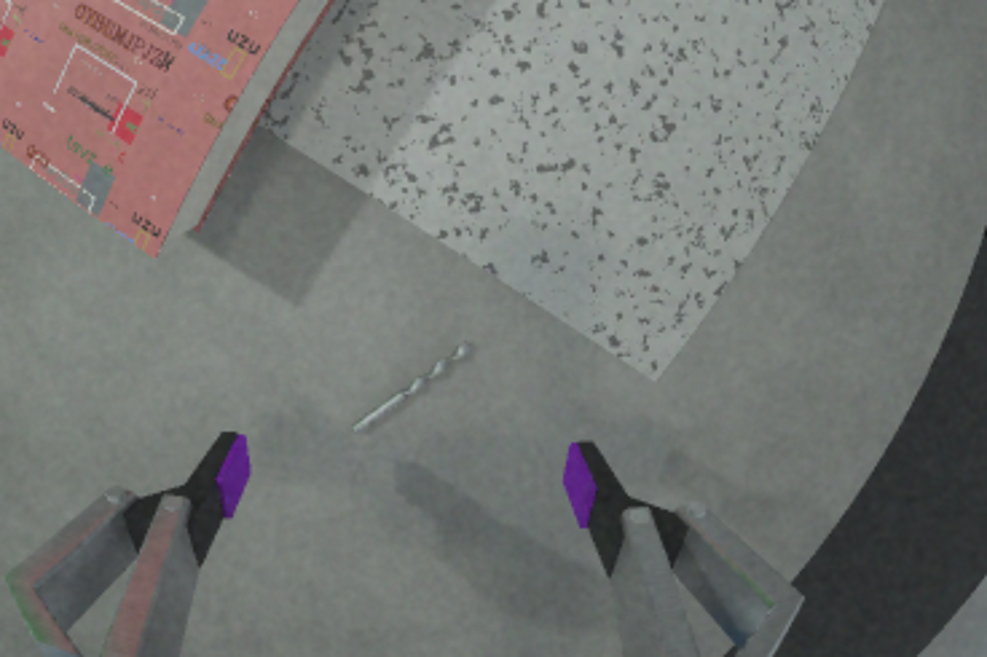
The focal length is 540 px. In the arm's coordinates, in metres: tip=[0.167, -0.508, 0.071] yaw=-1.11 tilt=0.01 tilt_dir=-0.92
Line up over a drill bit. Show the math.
Drill bit: pixel (414, 387)
Spot straight below the gripper: (408, 387)
Error right in the picture ≈ 0.002 m
Error up in the picture ≈ 0.001 m
Picture right, in the arm's axes = (cos(yaw), sin(yaw)) = (cos(-1.11), sin(-1.11)) = (0.445, -0.896)
Picture up, in the arm's axes = (-sin(yaw), cos(yaw)) = (0.896, 0.445)
Move = error right × picture right + error up × picture up = 0.002 × (0.445, -0.896) + 0.001 × (0.896, 0.445) = (0.002, -0.001) m
New position = tip + move = (0.167, -0.508) + (0.002, -0.001) = (0.169, -0.509) m
Length of the move = √(0.002² + (-0.001)²) = 0.002 m
Lined up already (within 0.02 m)? 0.002 < 0.02, so yes
